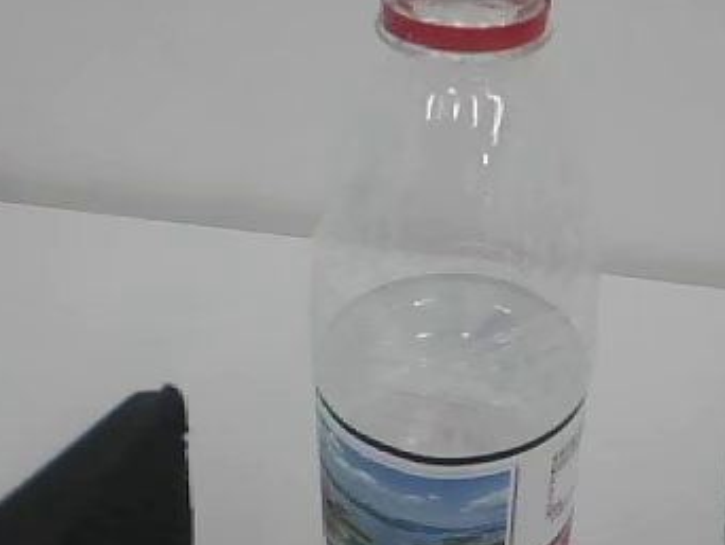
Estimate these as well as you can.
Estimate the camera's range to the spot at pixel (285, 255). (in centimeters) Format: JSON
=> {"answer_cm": 51}
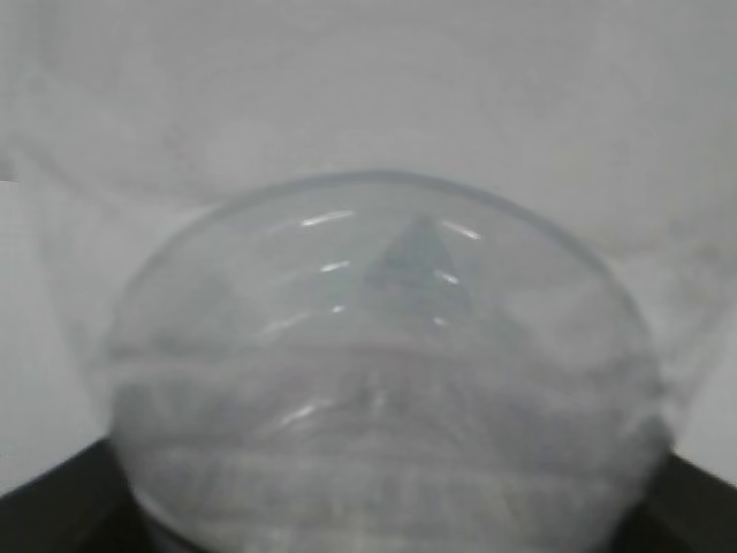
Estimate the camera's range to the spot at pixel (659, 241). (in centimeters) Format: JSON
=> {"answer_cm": 34}
